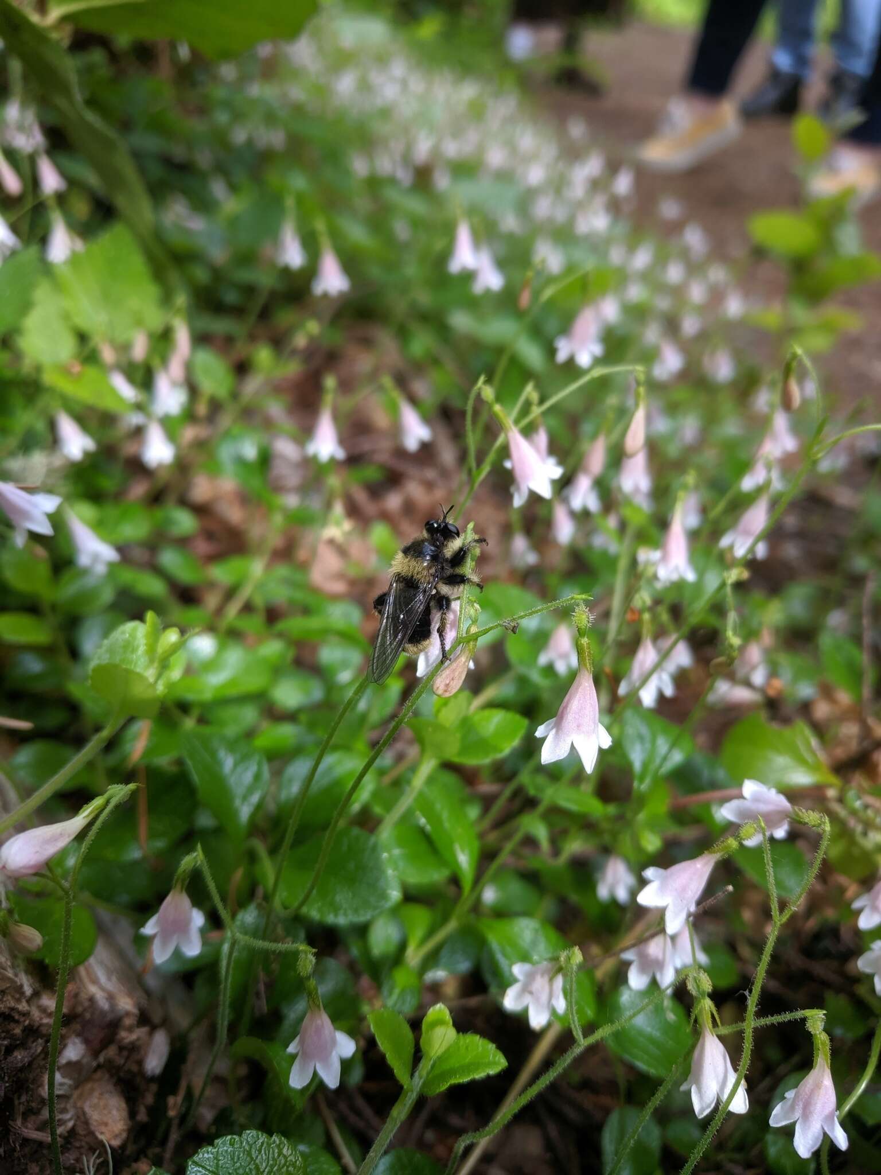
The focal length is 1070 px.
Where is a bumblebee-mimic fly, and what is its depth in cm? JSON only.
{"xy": [420, 594], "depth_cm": 10.8}
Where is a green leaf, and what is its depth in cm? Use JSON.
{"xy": [342, 879], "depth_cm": 11.2}
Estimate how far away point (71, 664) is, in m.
0.148
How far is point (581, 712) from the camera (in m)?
0.101
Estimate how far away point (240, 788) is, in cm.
12.0
